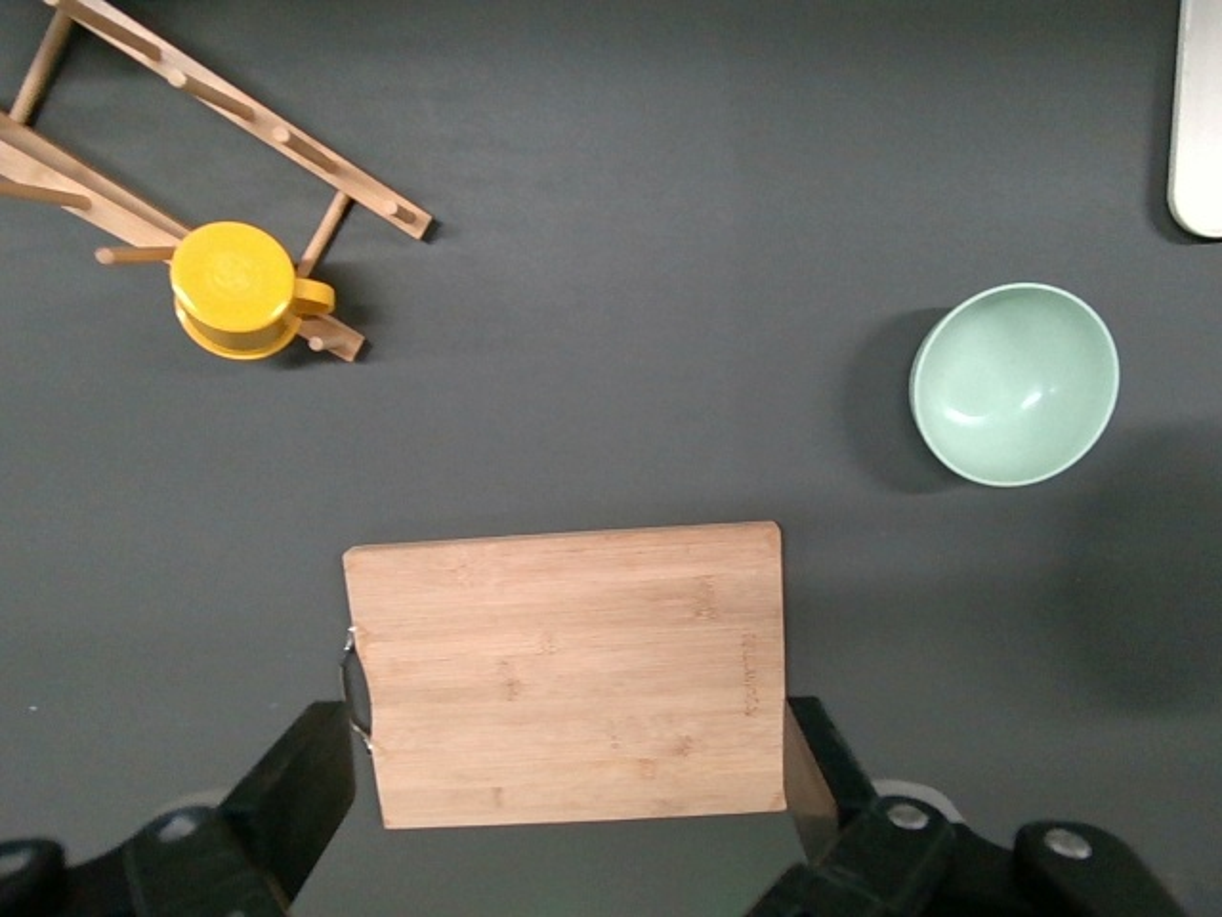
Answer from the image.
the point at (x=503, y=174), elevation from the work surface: 0.000 meters
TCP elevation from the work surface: 0.397 meters
